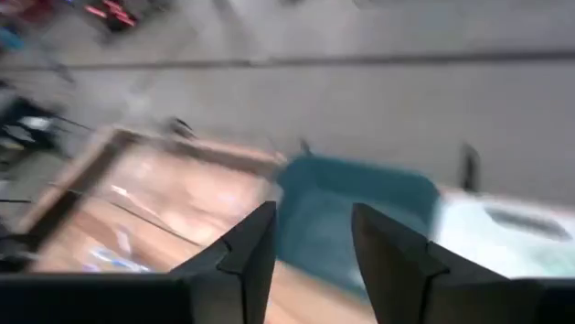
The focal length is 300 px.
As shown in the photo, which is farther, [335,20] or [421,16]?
[335,20]

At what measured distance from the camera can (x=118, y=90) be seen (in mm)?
3192

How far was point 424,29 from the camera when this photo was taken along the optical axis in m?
1.951

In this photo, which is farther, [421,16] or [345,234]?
[421,16]

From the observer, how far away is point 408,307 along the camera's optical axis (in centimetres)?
6.7

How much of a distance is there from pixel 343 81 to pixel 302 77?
1.090 feet

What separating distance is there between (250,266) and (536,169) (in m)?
1.483

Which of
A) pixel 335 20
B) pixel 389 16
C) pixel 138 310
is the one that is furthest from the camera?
pixel 335 20

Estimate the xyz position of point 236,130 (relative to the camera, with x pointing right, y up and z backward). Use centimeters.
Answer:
(-34.8, 21.4, -201.7)

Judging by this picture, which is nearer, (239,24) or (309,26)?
(309,26)

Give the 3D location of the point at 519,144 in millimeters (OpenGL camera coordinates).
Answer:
(988, 76, -1252)

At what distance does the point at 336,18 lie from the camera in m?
2.443

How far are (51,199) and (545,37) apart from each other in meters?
2.234

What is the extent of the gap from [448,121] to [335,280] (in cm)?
135.4

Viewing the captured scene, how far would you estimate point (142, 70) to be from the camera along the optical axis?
332.0cm

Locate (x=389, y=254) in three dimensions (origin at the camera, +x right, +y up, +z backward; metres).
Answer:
(0.026, -0.024, -0.075)

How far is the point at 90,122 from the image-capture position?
2952 millimetres

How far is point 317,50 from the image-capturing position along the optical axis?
7.336 ft

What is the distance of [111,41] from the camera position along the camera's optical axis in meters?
4.120

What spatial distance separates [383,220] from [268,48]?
2.638m

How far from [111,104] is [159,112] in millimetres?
858

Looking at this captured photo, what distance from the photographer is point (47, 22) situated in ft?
12.734

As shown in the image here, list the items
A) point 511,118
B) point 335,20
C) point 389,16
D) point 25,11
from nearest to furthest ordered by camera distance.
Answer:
point 511,118 < point 389,16 < point 335,20 < point 25,11
